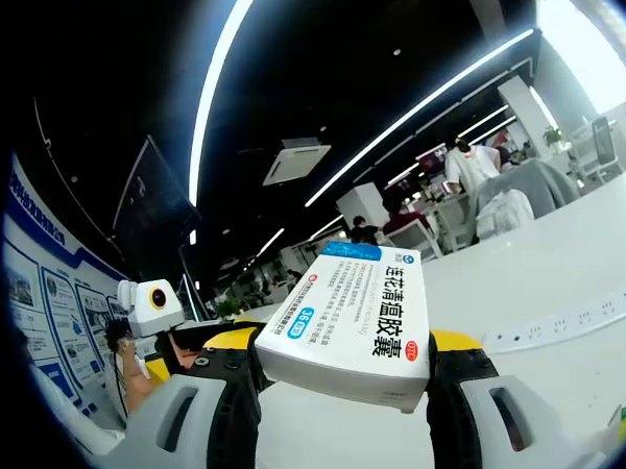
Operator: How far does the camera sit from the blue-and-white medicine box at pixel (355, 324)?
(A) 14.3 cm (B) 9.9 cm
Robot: B
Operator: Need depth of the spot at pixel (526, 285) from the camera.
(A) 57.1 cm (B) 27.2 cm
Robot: B
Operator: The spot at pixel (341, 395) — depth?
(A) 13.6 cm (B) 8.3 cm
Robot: B
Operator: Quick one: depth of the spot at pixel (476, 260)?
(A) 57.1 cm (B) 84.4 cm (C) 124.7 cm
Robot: A
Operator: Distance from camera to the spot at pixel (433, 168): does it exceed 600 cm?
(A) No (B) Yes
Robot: A
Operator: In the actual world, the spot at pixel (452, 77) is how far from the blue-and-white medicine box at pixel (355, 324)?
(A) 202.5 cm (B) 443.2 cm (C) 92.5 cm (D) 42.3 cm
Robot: B
